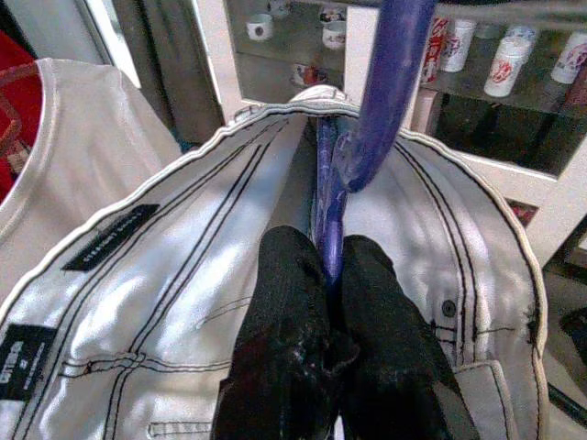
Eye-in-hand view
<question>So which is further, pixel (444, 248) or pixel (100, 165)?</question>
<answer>pixel (100, 165)</answer>
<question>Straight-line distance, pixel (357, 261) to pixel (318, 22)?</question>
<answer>84.1 cm</answer>
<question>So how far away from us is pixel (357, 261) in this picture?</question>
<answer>7.7 cm</answer>
